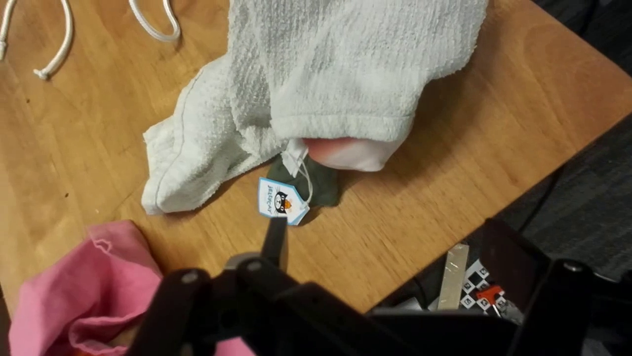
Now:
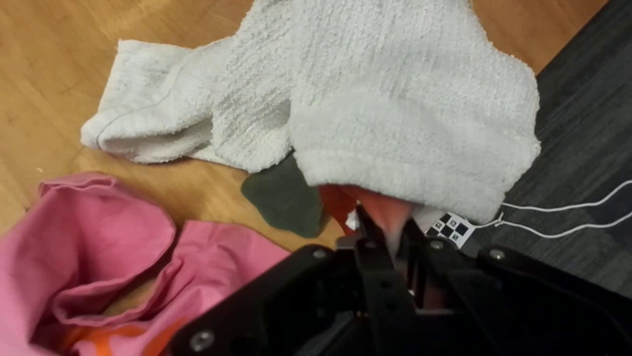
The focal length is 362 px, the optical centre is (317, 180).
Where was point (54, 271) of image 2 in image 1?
[76, 302]
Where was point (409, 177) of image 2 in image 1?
moved
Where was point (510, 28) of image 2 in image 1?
[497, 139]
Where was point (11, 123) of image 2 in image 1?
[86, 172]
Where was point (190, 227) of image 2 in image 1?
hidden
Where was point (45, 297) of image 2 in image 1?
[63, 322]
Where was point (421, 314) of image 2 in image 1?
on the gripper
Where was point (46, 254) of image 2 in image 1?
[74, 287]
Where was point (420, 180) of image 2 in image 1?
moved
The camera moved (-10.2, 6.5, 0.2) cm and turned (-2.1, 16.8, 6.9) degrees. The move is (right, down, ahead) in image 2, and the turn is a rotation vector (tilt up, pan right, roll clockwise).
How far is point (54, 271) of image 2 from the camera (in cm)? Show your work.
Same point in image 1: (76, 302)
Lens distortion: small
With the camera's turn undone = (76, 302) rotated by (2.1, -16.8, -6.9) degrees = (-91, 364)
Shift in x = -91 − 54 = -145 px
Pixels from centre = -91 − 317 = -408 px
Depth = (focal length × move right − pixels from centre × move ahead) / shift = (362 × (-10.2) − (-408) × 0.2) / (-145) = (-3692.4 − (-81.6)) / (-145) = -3610.8 / (-145) = 24.9 cm
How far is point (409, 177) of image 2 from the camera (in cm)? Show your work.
Same point in image 1: it moved, so can't triangulate
Depth by eye ≈ 13.4 cm
